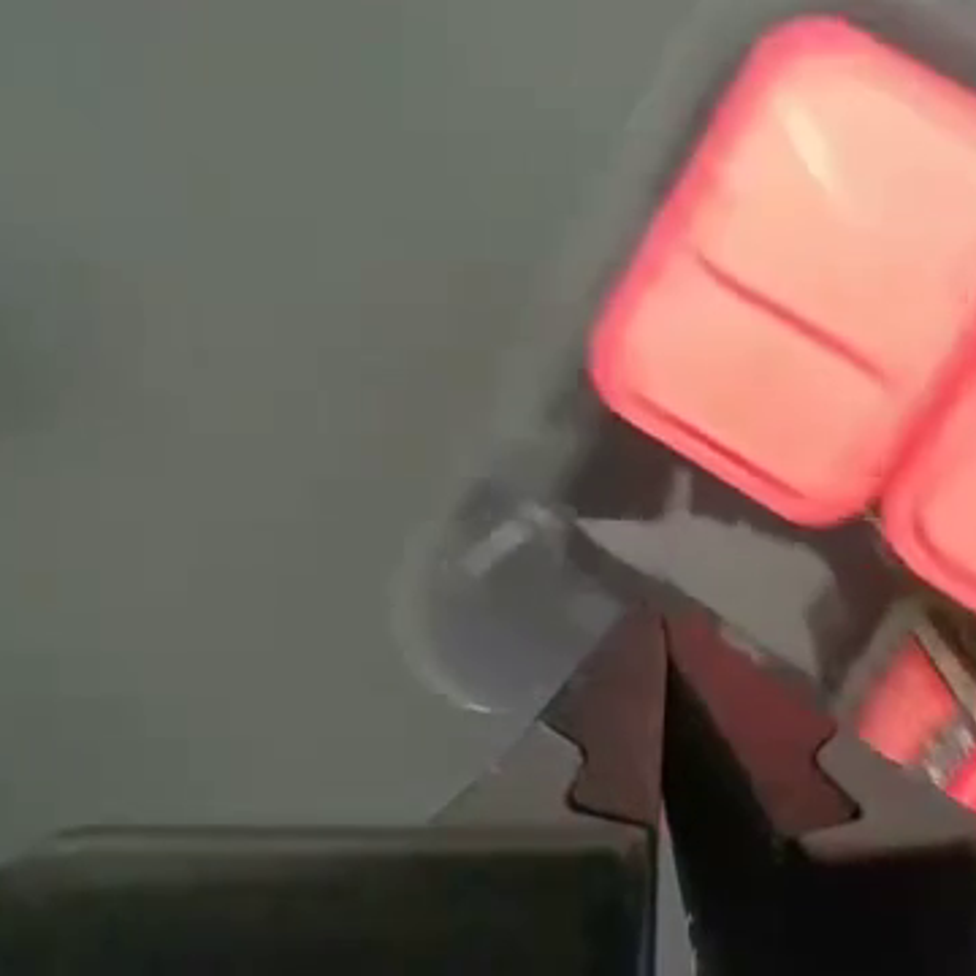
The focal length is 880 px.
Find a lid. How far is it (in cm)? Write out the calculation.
Location: (852, 229)
Opposite edges: (700, 462), (942, 79)
Size in the image = sqrt((942 - 700)**2 + (462 - 79)**2) = 453 px
Actual size ~ 6.6 cm
Depth = focal length * actual size / size in the image = 880 * 6.6 / 453 = 12.8 cm
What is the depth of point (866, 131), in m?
0.129
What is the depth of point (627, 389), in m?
0.141
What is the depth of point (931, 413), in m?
0.134
